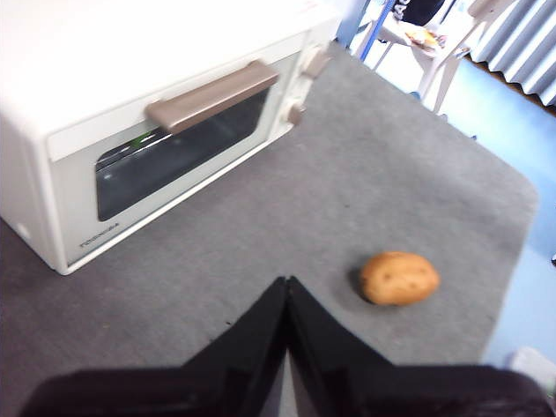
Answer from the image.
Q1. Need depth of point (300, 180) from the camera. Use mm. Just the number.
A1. 573

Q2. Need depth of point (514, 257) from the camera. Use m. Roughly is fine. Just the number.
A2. 0.61

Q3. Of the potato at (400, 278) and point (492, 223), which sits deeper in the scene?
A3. point (492, 223)

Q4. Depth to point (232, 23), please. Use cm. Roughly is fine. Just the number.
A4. 37

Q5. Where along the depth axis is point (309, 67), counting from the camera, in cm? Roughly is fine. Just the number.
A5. 47

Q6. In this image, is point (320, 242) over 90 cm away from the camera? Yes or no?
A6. No.

